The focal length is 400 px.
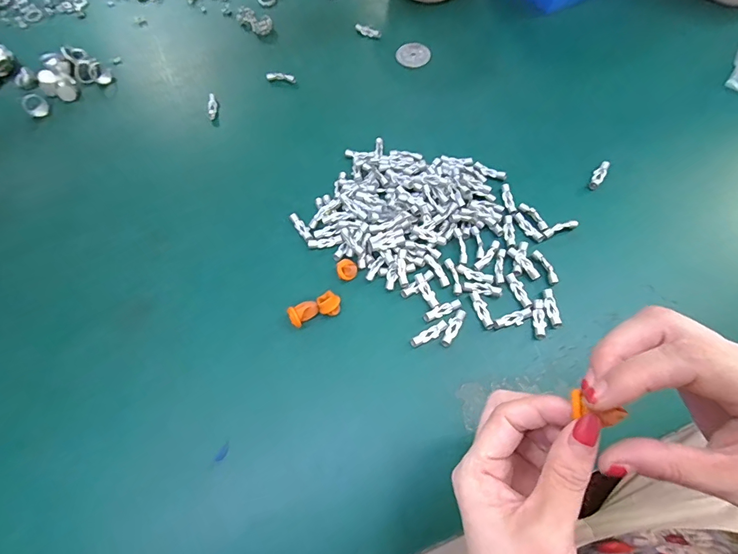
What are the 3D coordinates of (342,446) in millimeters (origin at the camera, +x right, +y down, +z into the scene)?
(-21, 139, 332)

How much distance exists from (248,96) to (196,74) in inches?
3.36

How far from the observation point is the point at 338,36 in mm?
537

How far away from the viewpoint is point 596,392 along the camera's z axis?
0.182 m

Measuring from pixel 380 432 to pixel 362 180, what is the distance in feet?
0.798

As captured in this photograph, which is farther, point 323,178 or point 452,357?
point 323,178

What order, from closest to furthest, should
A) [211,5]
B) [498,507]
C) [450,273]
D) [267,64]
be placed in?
[498,507] < [450,273] < [267,64] < [211,5]

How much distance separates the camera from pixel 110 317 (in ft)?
1.274

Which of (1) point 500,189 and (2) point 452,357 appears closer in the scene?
(2) point 452,357

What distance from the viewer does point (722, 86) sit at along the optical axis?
0.484 meters

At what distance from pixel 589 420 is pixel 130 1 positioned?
2.464 feet

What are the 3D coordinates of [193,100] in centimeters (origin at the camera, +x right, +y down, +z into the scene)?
(-21.6, -21.8, 50.1)

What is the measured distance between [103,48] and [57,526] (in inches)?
21.86

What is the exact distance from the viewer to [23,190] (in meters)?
0.442

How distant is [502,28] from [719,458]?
54.0 cm

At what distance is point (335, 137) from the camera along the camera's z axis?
18.24 inches

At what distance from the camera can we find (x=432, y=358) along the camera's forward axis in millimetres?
350

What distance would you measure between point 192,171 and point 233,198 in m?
0.063

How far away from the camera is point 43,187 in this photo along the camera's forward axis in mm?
445

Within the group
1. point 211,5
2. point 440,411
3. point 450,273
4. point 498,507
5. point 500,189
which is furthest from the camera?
point 211,5

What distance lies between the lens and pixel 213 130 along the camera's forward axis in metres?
0.479

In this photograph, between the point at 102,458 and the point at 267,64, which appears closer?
the point at 102,458

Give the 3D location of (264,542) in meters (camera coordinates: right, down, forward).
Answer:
(-0.080, 0.202, 0.308)
